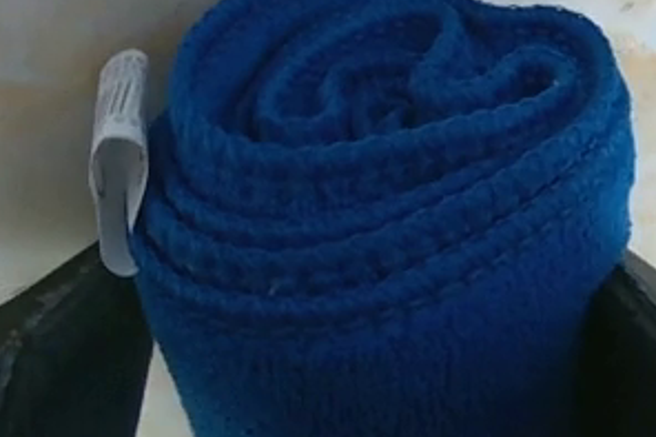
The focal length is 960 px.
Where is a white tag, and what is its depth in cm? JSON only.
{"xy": [118, 140], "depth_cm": 11.6}
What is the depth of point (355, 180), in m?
0.110
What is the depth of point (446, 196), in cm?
10.9
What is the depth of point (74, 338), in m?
0.111
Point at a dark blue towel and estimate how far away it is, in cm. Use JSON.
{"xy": [386, 229], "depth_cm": 10.7}
